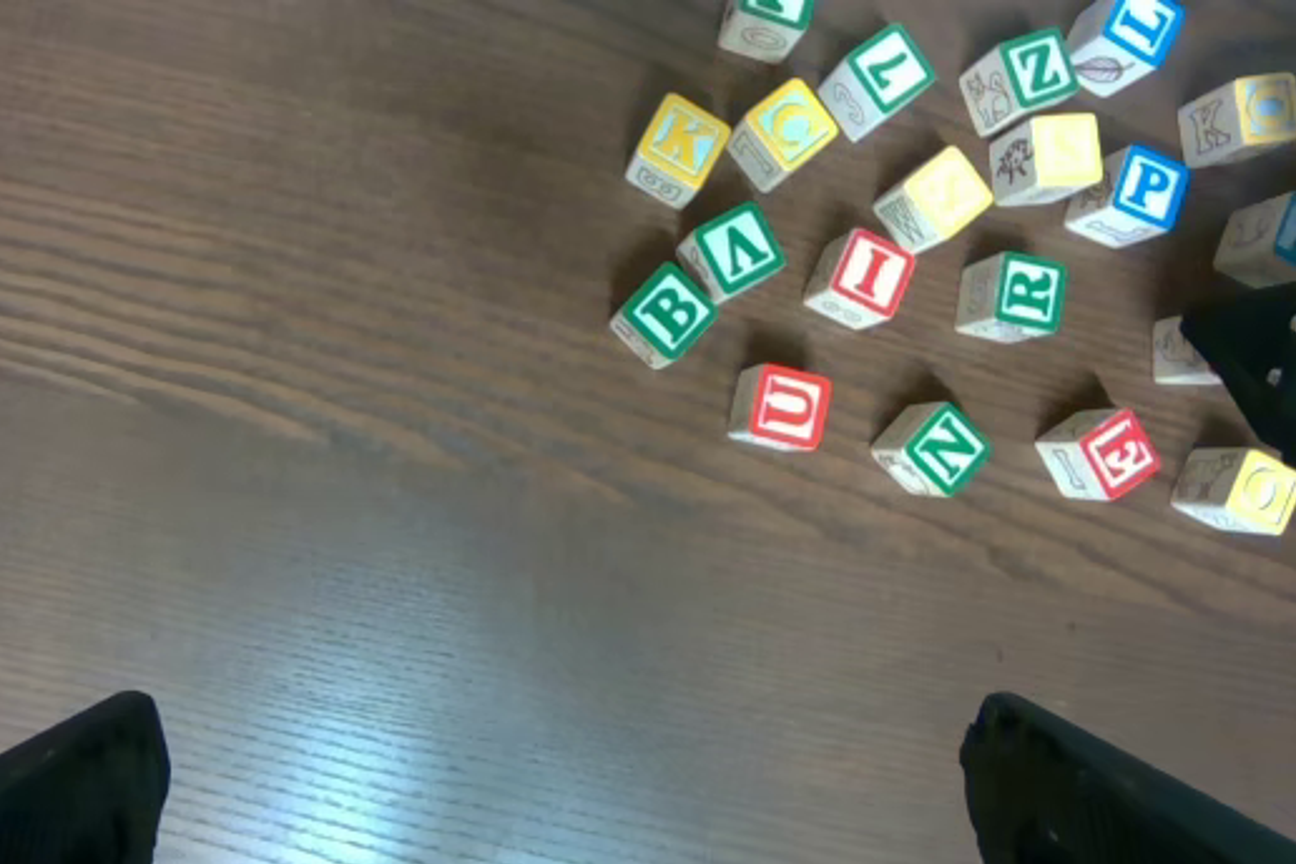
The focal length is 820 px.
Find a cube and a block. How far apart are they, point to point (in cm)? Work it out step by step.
Cube: at (880, 79), depth: about 33.8 cm
Block: at (1236, 491), depth: about 35.1 cm
Gap across the image: about 23.6 cm
Depth gap = 35.1 - 33.8 = 1.3 cm
Distance = sqrt(gap across the image^2 + depth gap^2) = sqrt(23.6^2 + 1.3^2) = 23.6 cm
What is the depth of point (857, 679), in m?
0.366
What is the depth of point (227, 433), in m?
0.342
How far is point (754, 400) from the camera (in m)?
0.332
